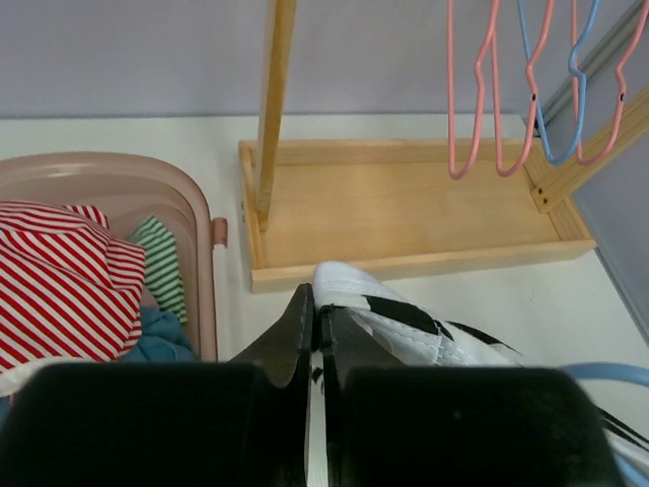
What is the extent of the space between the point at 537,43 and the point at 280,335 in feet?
2.601

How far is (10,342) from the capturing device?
0.326 m

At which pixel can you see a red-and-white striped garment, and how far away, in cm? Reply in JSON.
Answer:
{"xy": [61, 273], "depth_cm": 36.5}

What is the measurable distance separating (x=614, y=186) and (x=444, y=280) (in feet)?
1.403

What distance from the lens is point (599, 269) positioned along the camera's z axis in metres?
0.702

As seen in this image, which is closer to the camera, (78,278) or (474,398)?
(474,398)

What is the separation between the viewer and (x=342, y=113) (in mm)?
755

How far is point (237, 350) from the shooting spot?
0.516 m

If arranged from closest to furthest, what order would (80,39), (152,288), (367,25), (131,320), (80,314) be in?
(80,314), (131,320), (152,288), (80,39), (367,25)

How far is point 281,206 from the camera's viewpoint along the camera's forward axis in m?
0.626

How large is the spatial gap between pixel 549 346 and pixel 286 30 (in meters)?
0.577

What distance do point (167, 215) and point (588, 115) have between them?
2.712ft

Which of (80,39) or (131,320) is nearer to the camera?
(131,320)

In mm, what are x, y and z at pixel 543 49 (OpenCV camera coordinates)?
(396, -361, 712)

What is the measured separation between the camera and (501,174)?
733 mm

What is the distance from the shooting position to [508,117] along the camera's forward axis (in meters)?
0.853

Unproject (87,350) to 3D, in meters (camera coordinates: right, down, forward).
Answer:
(-0.221, 0.096, 0.363)

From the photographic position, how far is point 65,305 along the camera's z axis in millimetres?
357
